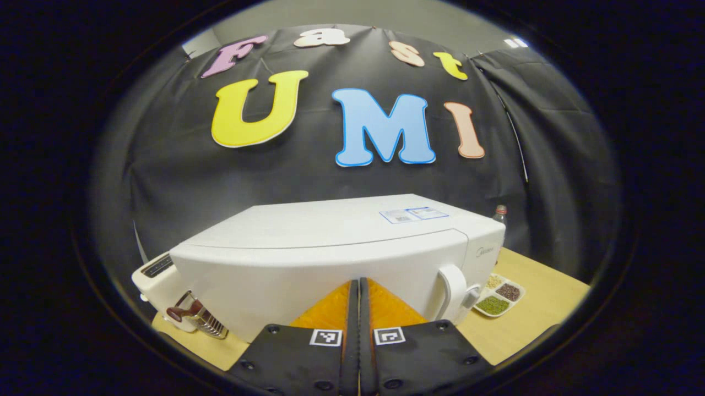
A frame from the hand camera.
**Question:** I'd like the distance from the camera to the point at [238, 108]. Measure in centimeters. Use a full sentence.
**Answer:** The range from the camera to the point at [238, 108] is 42.0cm.

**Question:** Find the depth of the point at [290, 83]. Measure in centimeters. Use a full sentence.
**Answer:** Measured from the camera, the point at [290, 83] is 45.5cm away.

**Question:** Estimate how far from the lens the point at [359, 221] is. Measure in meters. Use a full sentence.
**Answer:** From the lens, the point at [359, 221] is about 0.239m away.

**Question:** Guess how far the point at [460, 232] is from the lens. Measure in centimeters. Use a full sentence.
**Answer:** The point at [460, 232] sits 16.7cm from the camera.

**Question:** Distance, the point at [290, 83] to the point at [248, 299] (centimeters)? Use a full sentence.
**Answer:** The actual distance between the point at [290, 83] and the point at [248, 299] is close to 67.6cm.

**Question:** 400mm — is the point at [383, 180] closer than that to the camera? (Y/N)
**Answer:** N

